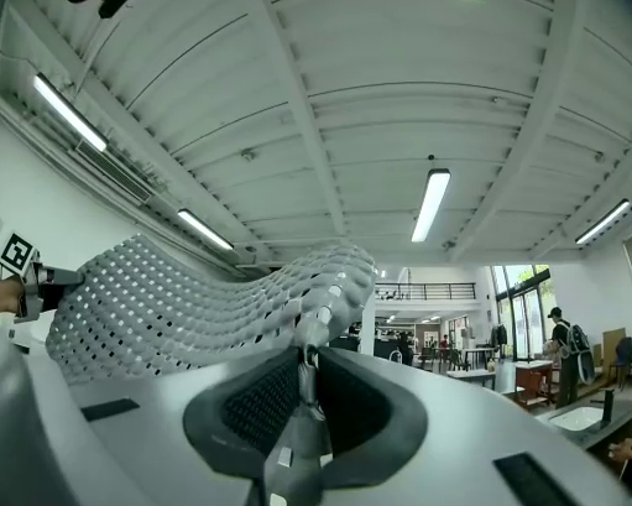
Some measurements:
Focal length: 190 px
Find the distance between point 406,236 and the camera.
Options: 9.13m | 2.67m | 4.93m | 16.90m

2.67m

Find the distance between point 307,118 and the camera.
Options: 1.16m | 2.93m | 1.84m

1.16m

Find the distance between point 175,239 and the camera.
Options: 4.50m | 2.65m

2.65m

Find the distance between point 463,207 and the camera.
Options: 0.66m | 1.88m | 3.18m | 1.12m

1.88m

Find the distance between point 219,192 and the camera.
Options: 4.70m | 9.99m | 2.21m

2.21m

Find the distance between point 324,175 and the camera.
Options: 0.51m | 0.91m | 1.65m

1.65m

